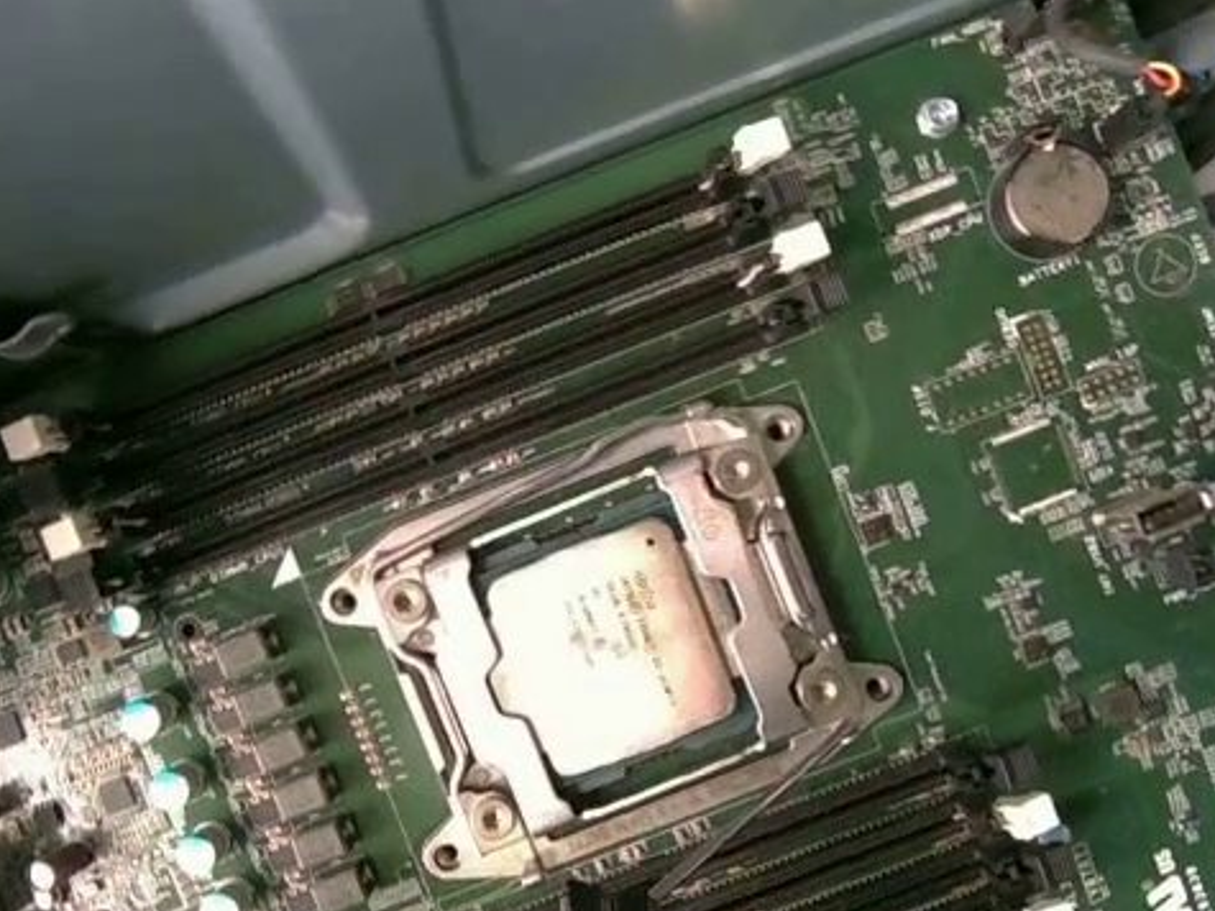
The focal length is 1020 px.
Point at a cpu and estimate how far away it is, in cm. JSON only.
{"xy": [607, 653], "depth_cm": 20.0}
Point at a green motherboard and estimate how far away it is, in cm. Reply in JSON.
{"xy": [1073, 600], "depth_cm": 20.7}
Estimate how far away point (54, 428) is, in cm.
19.3
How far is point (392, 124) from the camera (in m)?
0.16
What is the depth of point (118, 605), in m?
0.20
